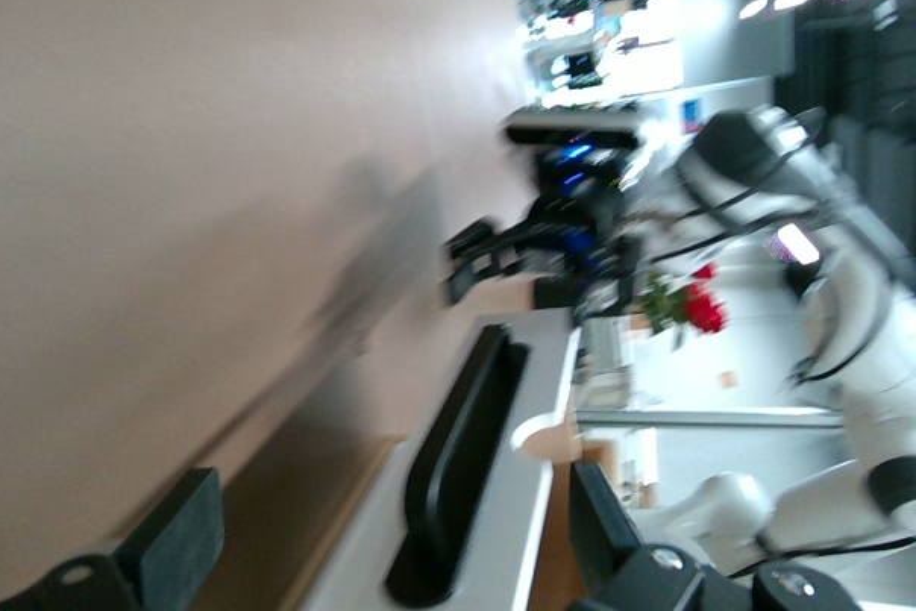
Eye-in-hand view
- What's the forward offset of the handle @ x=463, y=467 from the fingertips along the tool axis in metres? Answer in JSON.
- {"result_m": 0.136}
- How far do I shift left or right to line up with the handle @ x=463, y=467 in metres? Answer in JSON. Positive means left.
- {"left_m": -0.025}
